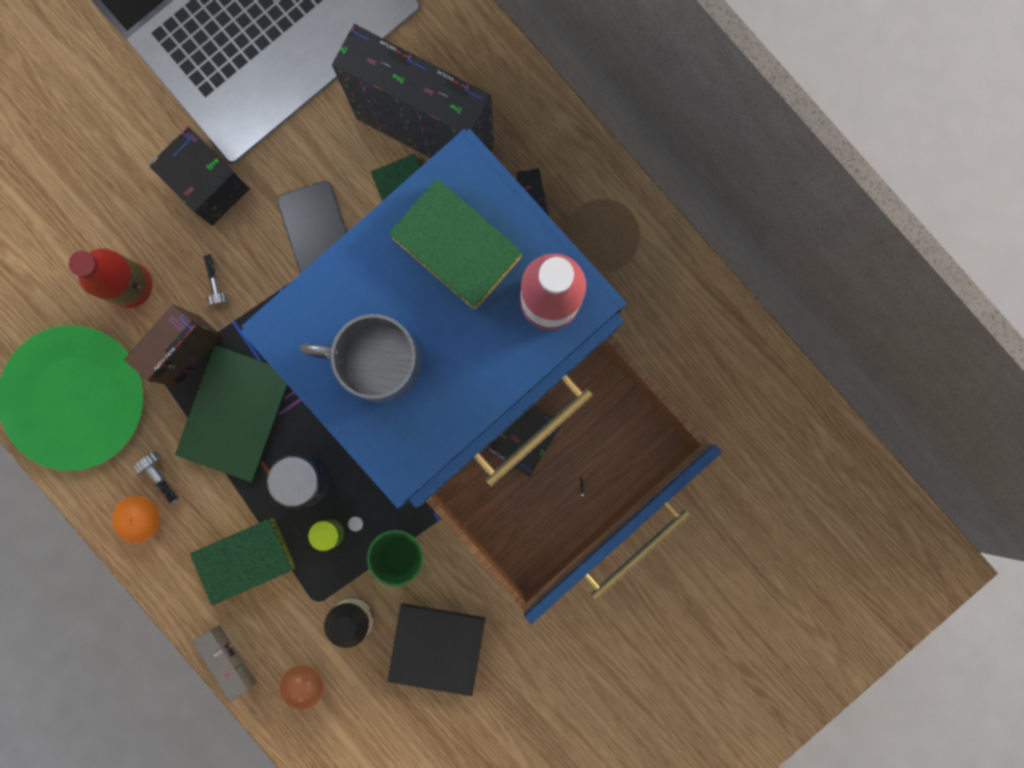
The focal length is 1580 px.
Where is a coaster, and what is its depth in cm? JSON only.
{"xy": [604, 233], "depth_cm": 206.1}
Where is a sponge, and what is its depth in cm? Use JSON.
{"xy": [242, 561], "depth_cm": 200.8}
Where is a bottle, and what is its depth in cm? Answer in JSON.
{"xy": [349, 622], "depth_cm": 191.0}
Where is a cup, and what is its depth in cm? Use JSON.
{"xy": [395, 558], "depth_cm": 204.1}
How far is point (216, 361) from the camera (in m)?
2.036
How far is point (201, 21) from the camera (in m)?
2.065
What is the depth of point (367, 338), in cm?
159.6
